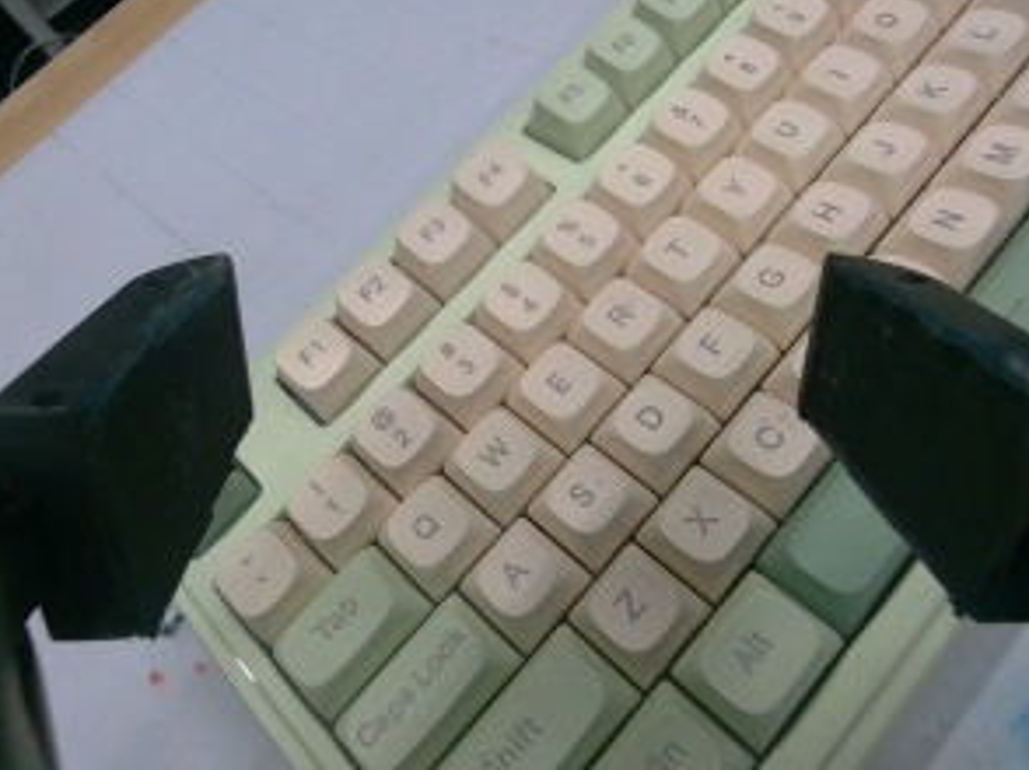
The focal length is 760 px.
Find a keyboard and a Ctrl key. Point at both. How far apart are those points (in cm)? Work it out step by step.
Keyboard: pixel (551, 565), depth: about 13.3 cm
Ctrl key: pixel (411, 712), depth: about 12.8 cm
Difference across the image: about 3.4 cm
Depth difference = 13.3 - 12.8 = 0.5 cm
Total distance = sqrt(difference across the image^2 + depth difference^2) = sqrt(3.4^2 + 0.5^2) = 3.4 cm
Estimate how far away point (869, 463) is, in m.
0.090
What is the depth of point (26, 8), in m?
1.360
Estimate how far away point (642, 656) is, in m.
0.123
